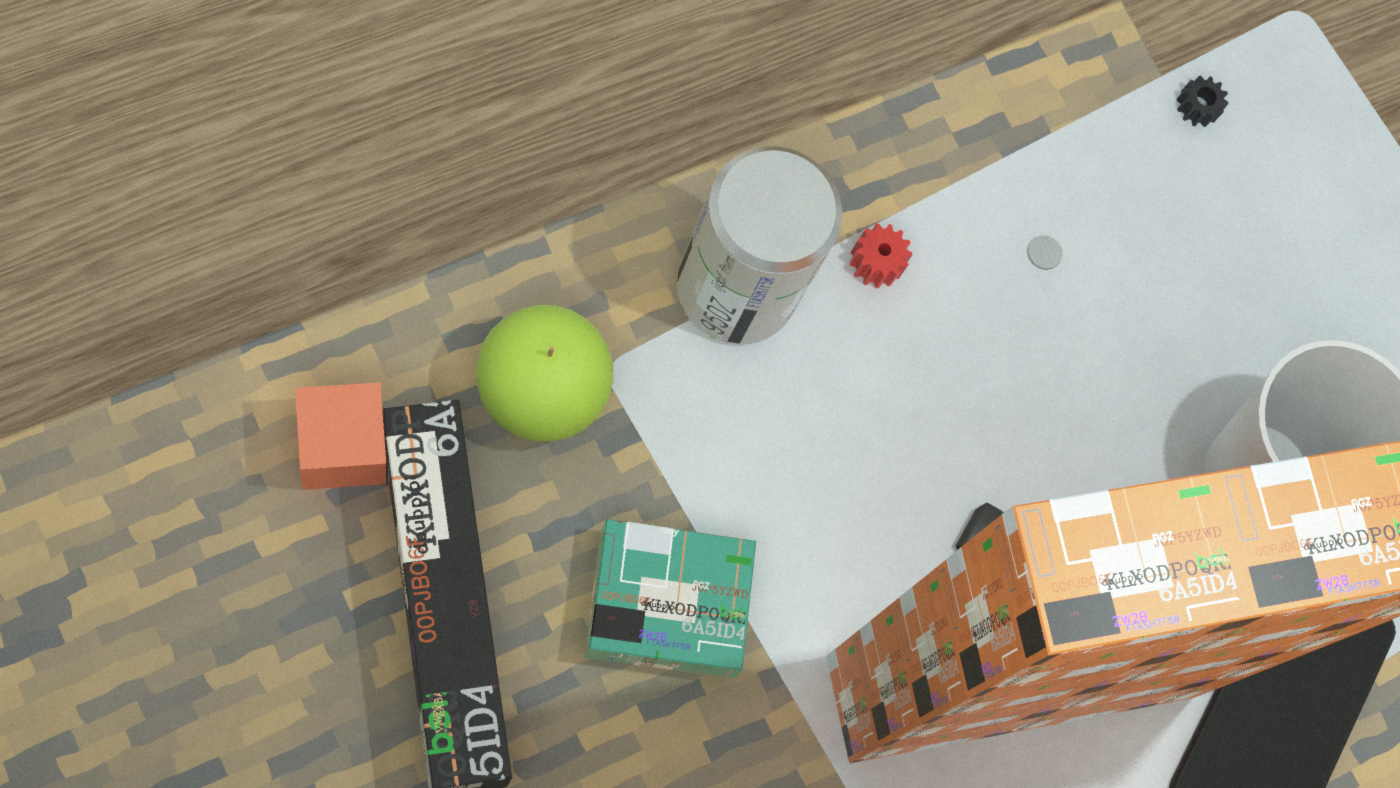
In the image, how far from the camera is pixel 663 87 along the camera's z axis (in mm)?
2001

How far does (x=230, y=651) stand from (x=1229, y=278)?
580mm

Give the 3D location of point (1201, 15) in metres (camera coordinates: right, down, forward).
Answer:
(0.501, -0.378, 2.111)

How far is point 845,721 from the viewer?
1.069 metres

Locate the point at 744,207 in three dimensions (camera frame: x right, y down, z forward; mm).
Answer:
(22, -90, 1021)

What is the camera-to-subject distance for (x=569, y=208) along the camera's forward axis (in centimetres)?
195.3

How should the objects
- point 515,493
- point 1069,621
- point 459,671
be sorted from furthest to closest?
1. point 515,493
2. point 459,671
3. point 1069,621

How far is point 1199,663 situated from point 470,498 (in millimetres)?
359

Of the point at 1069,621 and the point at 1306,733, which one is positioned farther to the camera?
the point at 1306,733

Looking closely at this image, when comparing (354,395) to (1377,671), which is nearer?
(354,395)

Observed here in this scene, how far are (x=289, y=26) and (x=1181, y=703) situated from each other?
1176 millimetres

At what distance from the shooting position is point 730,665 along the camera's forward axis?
105.2cm

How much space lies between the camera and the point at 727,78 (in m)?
2.014

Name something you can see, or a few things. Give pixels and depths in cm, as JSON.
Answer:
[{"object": "box", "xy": [1126, 601], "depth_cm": 76.7}, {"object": "can", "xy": [758, 244], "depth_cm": 101.6}]

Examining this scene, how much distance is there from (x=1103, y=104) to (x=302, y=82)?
962 millimetres

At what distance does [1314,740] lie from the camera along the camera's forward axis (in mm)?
1107

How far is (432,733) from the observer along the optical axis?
1.006 m

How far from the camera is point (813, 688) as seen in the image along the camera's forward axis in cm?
108.3
